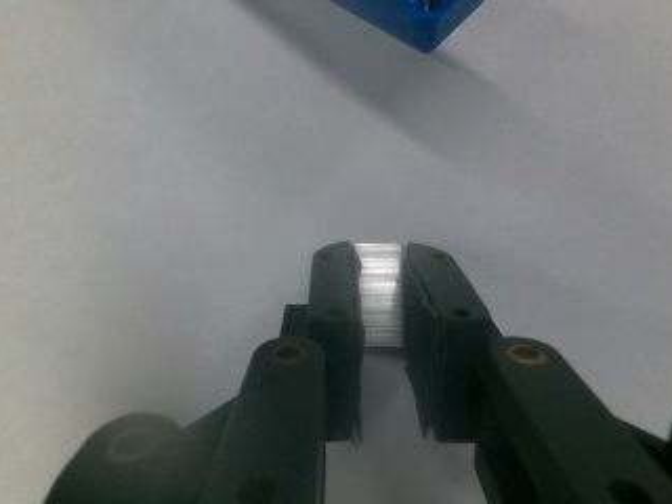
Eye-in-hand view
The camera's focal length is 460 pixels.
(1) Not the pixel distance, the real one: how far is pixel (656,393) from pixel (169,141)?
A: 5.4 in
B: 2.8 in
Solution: A
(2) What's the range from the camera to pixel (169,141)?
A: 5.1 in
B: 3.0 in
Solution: A
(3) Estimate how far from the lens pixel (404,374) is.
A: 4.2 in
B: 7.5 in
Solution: A
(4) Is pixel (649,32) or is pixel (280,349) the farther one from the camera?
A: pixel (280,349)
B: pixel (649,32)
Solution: B
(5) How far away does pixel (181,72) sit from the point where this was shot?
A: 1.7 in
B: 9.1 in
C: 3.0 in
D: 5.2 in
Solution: D
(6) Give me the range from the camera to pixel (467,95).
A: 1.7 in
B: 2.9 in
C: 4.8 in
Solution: C
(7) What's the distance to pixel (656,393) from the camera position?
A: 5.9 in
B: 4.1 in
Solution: B
